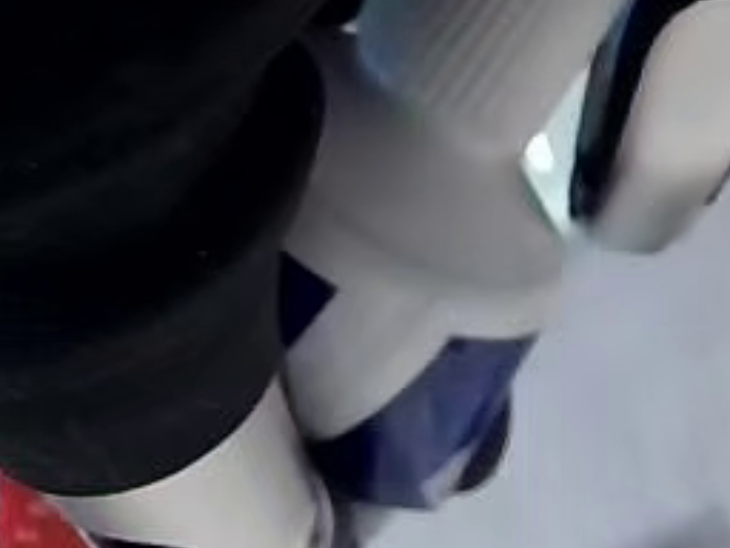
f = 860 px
pixel (517, 518) depth from viewpoint: 419 millimeters
greater camera distance (pixel (258, 500), pixel (700, 204)): Pixel (700, 204)
pixel (645, 506) depth: 392 millimeters
pixel (360, 155) camera depth: 88 millimeters
depth reading for pixel (728, 526): 376 millimeters
line length pixel (517, 518) to pixel (645, 506): 63 millimeters
